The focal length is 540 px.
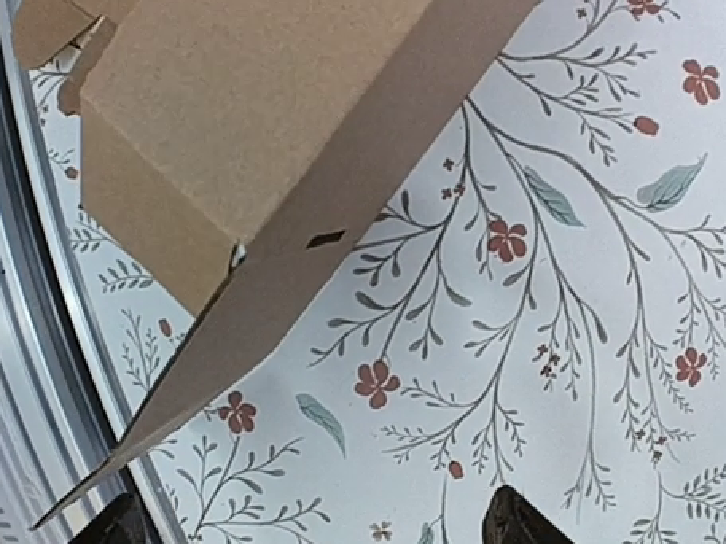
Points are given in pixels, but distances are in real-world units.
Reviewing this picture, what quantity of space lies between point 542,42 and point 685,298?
10.7 cm

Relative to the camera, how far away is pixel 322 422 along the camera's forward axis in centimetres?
21.6

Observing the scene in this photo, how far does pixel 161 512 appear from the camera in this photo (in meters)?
0.245

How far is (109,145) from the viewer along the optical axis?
4.42 inches

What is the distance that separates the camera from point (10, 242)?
24.5 centimetres

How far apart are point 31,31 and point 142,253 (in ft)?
0.572

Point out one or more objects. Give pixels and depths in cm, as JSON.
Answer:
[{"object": "box", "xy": [306, 38], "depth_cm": 9.5}]

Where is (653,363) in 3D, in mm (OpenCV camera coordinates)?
(110, 35, 184)

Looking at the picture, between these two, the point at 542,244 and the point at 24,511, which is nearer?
the point at 542,244

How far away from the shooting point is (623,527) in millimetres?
194

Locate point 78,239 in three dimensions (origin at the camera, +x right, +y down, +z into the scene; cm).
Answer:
(-13.4, -1.4, 23.2)

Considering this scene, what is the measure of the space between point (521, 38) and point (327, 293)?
12.0 centimetres

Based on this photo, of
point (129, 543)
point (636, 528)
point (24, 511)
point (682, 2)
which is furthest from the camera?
point (24, 511)

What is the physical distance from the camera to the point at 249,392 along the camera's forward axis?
222mm

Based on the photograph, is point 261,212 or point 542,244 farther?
point 542,244

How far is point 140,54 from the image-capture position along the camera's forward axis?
0.103 meters

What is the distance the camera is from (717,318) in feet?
0.577

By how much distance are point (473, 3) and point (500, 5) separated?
0.094 feet
